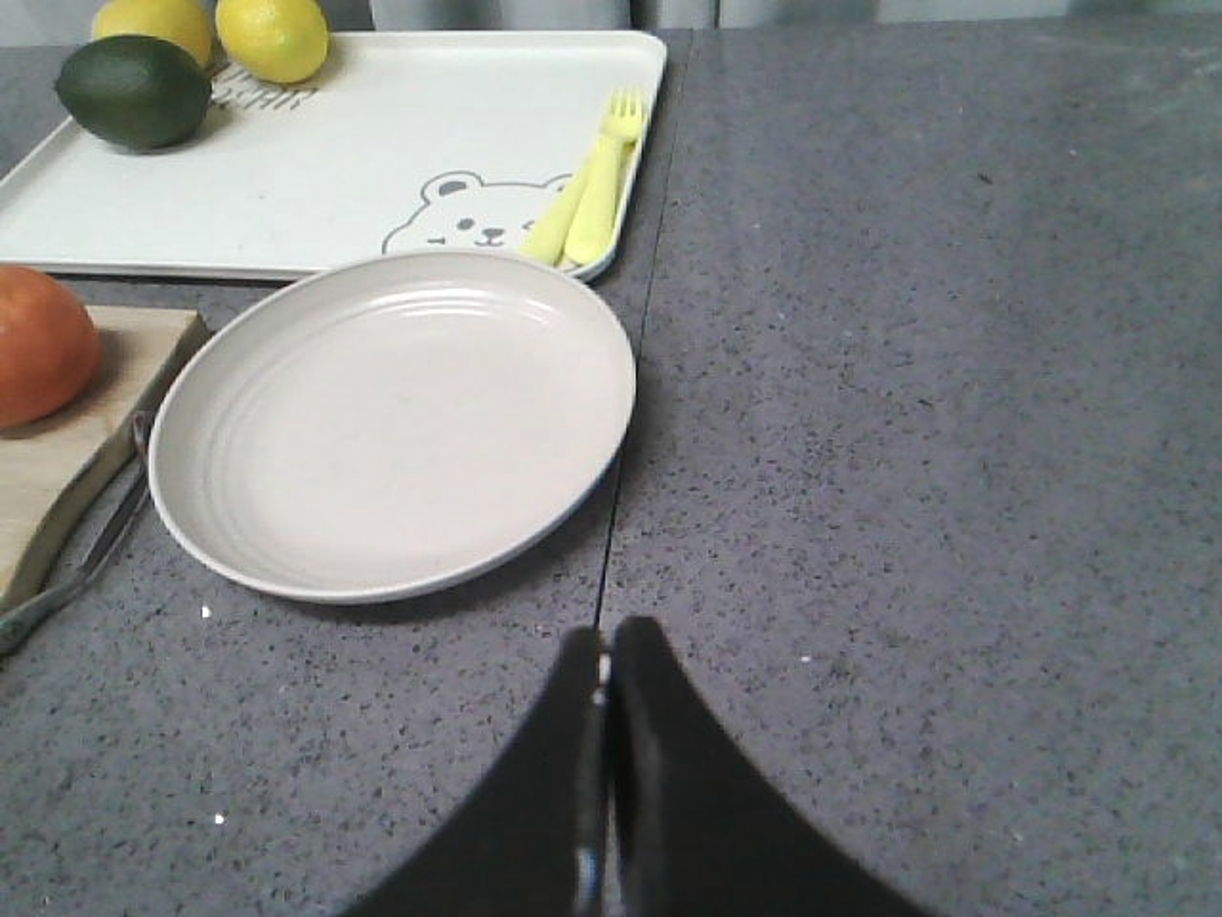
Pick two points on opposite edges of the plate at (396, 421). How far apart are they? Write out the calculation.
Actual span ≈ 19.2 cm
Opposite edges: (153, 496), (632, 359)
Span in pixels = sqrt((632 - 153)^2 + (496 - 359)^2) = 498 px
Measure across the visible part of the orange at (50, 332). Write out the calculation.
Actual span ≈ 5.8 cm
Opposite edges: (50, 277), (50, 413)
Span in pixels = 413 - 277 = 136 px
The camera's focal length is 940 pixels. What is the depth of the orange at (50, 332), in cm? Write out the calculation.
Distance from the camera = focal length * actual span / span in pixels = 940 * 5.8 / 136 = 40.1 cm
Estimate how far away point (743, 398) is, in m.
0.405
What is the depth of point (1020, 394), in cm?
39.2
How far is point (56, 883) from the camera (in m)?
0.289
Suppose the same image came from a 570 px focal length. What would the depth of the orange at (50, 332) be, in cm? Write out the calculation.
Distance from the camera = focal length * actual span / span in pixels = 570 * 5.8 / 136 = 24.3 cm
